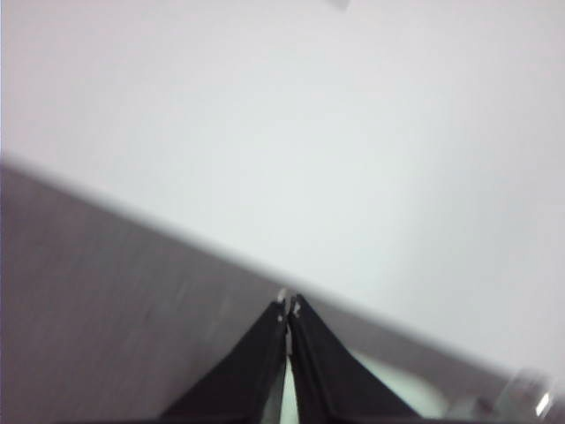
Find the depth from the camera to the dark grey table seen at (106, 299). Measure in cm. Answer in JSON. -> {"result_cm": 44.2}
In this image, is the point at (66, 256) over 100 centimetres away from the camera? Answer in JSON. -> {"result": false}
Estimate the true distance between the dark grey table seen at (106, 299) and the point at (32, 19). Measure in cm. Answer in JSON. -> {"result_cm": 50.0}
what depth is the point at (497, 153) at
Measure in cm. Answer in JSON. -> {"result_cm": 77.8}
